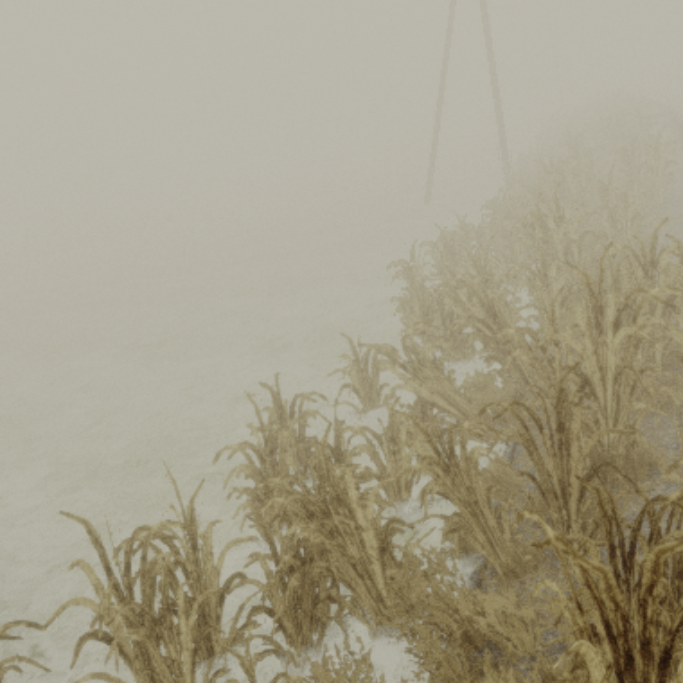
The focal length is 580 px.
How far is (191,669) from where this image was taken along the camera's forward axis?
13.4 ft

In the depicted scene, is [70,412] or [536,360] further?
[70,412]

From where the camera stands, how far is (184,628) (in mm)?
4001

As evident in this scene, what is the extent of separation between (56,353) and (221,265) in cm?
1119

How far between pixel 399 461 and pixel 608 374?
7.11 ft

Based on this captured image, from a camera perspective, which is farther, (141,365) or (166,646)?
(141,365)

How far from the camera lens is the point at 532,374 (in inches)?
283

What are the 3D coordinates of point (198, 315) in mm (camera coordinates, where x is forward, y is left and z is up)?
(19722, 5087, 915)

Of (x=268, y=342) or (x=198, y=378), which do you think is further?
(x=268, y=342)

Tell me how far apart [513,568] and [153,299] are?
22303 mm

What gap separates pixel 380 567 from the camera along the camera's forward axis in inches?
179

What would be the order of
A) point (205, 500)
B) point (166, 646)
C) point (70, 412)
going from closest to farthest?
1. point (166, 646)
2. point (205, 500)
3. point (70, 412)

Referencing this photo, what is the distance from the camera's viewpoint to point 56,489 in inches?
348

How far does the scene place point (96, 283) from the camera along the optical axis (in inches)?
1324

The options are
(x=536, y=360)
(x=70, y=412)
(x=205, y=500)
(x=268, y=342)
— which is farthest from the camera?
(x=268, y=342)

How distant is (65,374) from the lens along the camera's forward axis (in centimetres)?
1612

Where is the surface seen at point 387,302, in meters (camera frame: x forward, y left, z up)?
(15.82, -1.12, 1.02)
